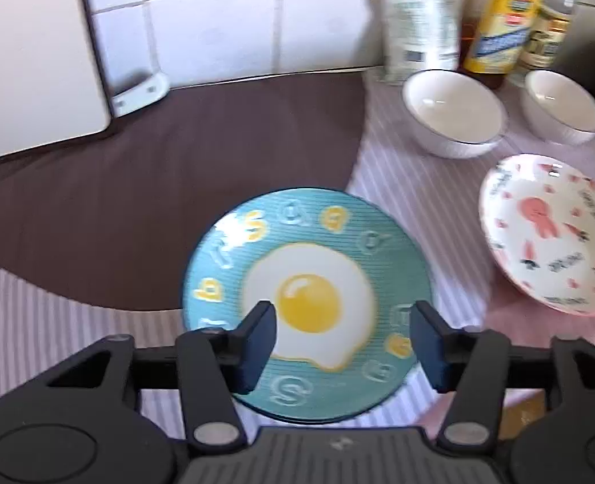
From the camera, how far is pixel column 60, row 30, in inches? Just the number. Answer: 13.6
Is the camera closer to pixel column 10, row 44 than to pixel column 416, row 23? True or false? Answer: True
What's the distance to pixel column 499, row 67 from the camera position, in inches? Just the number. Answer: 19.8
how far away is pixel column 424, row 264 from the camera in this shot
[inches] Just the number. Answer: 13.8
Estimate the true distance between pixel column 60, row 30 and pixel column 335, row 70. [inches] Just the number. Answer: 14.0
Using depth, how far is pixel column 499, row 67 from pixel column 416, row 23, in inches? Just the number. Answer: 5.7
How far is it from pixel column 424, row 264 over to pixel column 133, row 87, in inches? Just the number. Answer: 16.0
